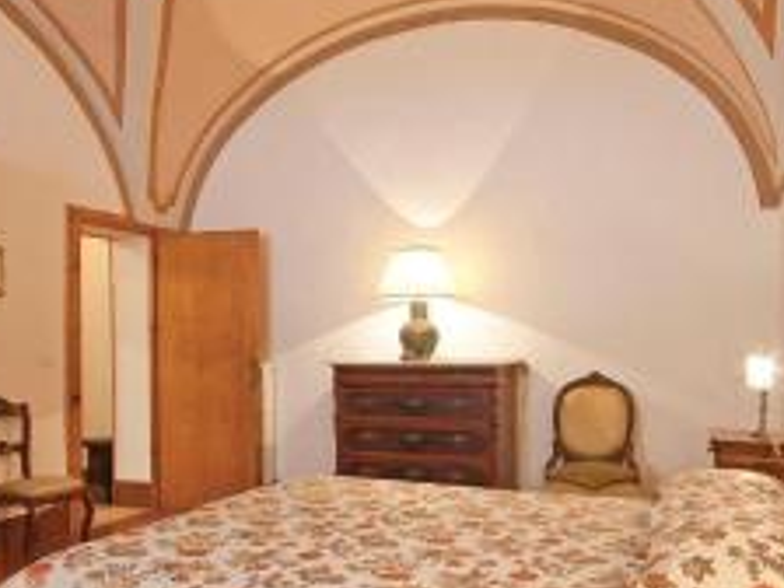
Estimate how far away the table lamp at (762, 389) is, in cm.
400.4
